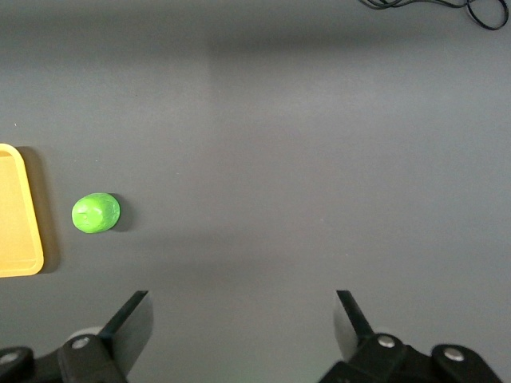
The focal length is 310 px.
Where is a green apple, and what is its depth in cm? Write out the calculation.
Location: (97, 211)
Endpoints: (96, 193), (96, 232)
Size in the image = 232 - 193 = 39 px
Actual size ≈ 7.4 cm
Depth = focal length * actual size / size in the image = 310 * 7.4 / 39 = 58.8 cm
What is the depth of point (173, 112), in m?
0.581
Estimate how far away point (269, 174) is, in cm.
59.0
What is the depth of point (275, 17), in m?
0.544
